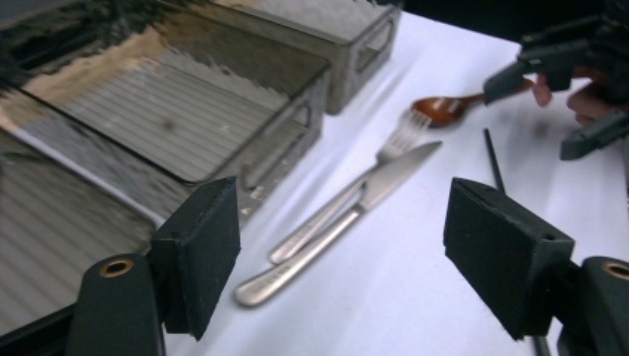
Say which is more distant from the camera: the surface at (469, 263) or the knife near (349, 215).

knife near (349, 215)

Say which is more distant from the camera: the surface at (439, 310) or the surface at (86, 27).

surface at (86, 27)

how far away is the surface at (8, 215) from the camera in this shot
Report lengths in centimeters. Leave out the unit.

23.7

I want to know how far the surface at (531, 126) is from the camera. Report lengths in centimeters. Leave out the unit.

33.6

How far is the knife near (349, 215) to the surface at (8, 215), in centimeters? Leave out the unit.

25.5

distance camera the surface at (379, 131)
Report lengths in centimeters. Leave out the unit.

31.9

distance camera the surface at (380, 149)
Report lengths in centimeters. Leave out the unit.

30.1

